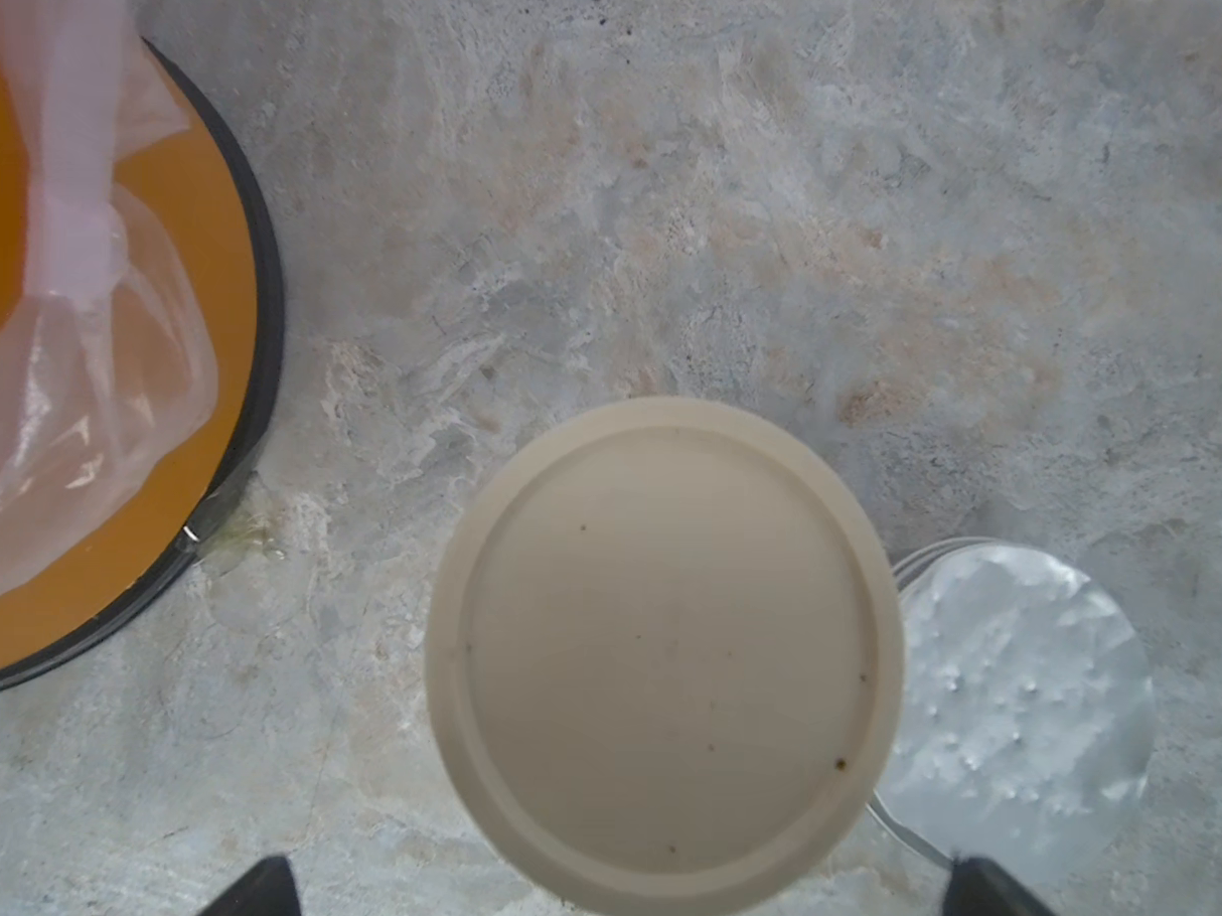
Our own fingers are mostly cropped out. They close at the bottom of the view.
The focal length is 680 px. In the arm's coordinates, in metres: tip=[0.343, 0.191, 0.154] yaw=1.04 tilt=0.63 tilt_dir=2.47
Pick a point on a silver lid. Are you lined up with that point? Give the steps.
Silver lid: at (1022, 701)
Going straight down, the gripper lands at: (633, 864)
Error right in the picture ≈ 0.108 m
Error up in the picture ≈ 0.017 m
Picture right, in the arm's axes = (cos(yaw), sin(yaw)) = (cos(1.04), sin(1.04)) = (0.506, 0.862)
Picture up, in the arm's axes = (-sin(yaw), cos(yaw)) = (-0.862, 0.506)
Move = error right × picture right + error up × picture up = 0.108 × (0.506, 0.862) + 0.017 × (-0.862, 0.506) = (0.040, 0.102) m
New position = tip + move = (0.343, 0.191) + (0.040, 0.102) = (0.383, 0.293) m
Length of the move = √(0.040² + 0.102²) = 0.110 m
Lined up (within 0.02 m)? 0.110 ≥ 0.02, so no
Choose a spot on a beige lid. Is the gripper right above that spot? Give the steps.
Beige lid: at (665, 661)
Going straight down, the gripper lands at: (633, 864)
Error right in the picture ≈ 0.005 m
Error up in the picture ≈ 0.029 m
Picture right, in the arm's axes = (cos(yaw), sin(yaw)) = (cos(1.04), sin(1.04)) = (0.506, 0.862)
Picture up, in the arm's axes = (-sin(yaw), cos(yaw)) = (-0.862, 0.506)
Move = error right × picture right + error up × picture up = 0.005 × (0.506, 0.862) + 0.029 × (-0.862, 0.506) = (-0.022, 0.019) m
New position = tip + move = (0.343, 0.191) + (-0.022, 0.019) = (0.321, 0.210) m
Length of the move = √((-0.022)² + 0.019²) = 0.029 m
Lined up (within 0.02 m)? 0.029 ≥ 0.02, so no
